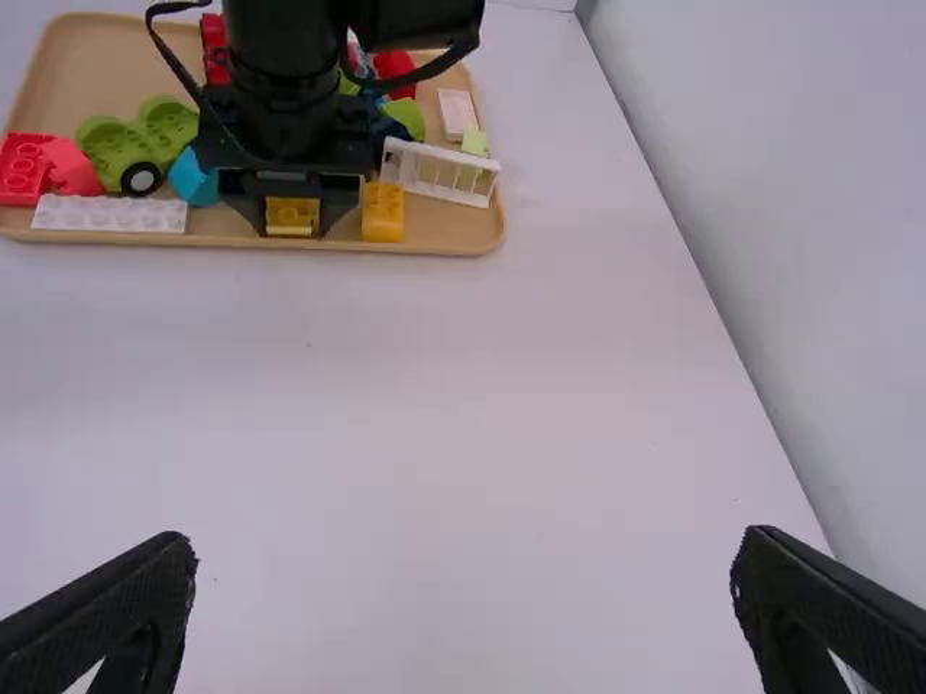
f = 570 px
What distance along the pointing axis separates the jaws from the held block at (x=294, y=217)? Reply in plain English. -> That'd be 34.4 cm.
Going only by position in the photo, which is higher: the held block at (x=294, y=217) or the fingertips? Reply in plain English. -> In the photo, the held block at (x=294, y=217) appears higher than the fingertips.
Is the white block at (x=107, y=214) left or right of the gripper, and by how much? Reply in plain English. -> 25.2 cm to the left, approximately.
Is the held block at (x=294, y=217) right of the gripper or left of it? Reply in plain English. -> Pretty sure it's left.
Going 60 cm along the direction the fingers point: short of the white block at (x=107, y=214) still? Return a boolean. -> false
